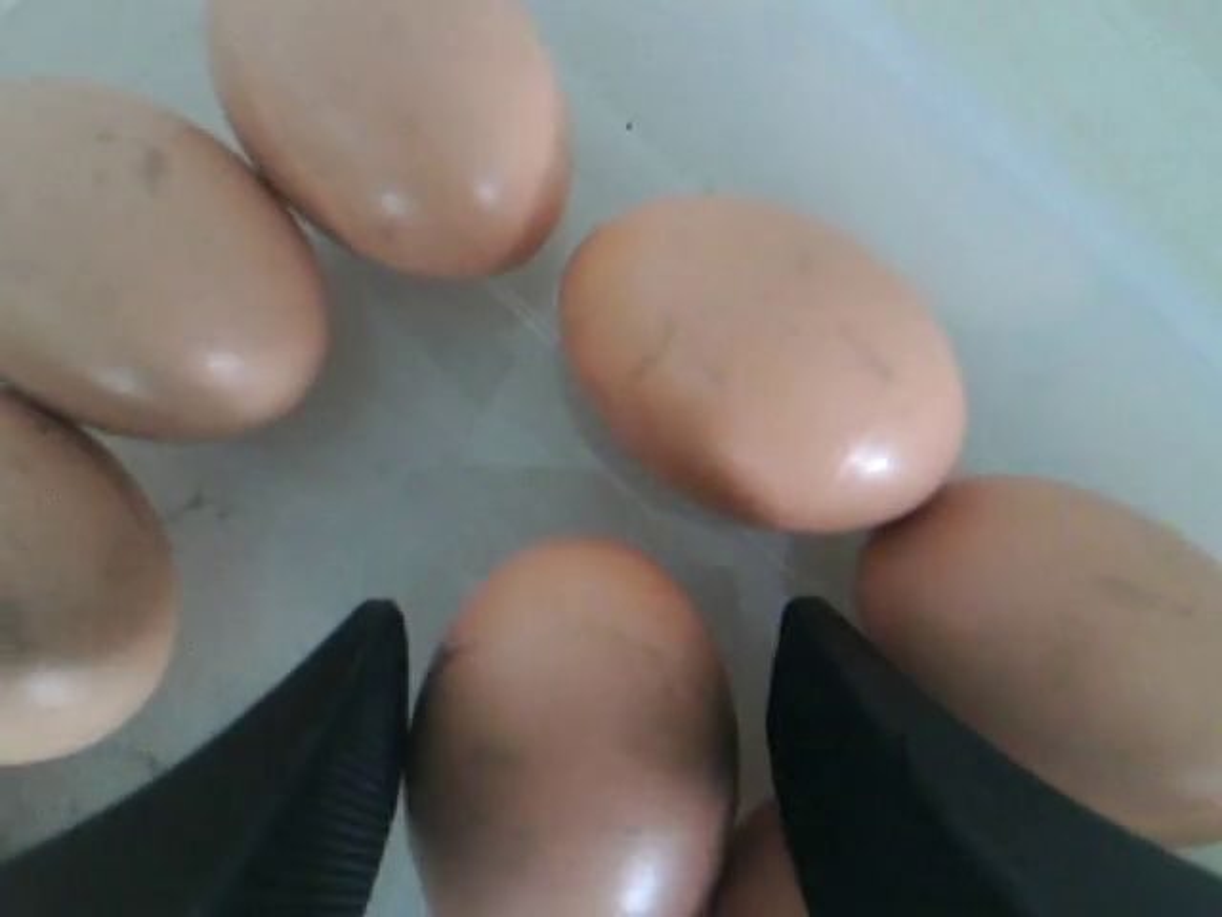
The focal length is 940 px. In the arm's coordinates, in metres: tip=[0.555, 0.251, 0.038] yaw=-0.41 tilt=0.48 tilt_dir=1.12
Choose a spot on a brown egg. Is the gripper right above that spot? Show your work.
Brown egg: at (575, 759)
Spot straight below the gripper: (603, 669)
Gap right in the picture ≈ -0.004 m
Gap up in the picture ≈ -0.006 m
Picture right, in the arm's axes = (cos(yaw), sin(yaw)) = (cos(-0.41), sin(-0.41)) = (0.917, -0.399)
Picture up, in the arm's axes = (-sin(yaw), cos(yaw)) = (0.399, 0.917)
Move = gap right × picture right + gap up × picture up = -0.004 × (0.917, -0.399) + (-0.006) × (0.399, 0.917) = (-0.006, -0.004) m
Target = tip + move = (0.555, 0.251) + (-0.006, -0.004) = (0.549, 0.247) m
Length of the move = √((-0.006)² + (-0.004)²) = 0.007 m
Lined up (within 0.02 m)? 0.007 < 0.02, so yes
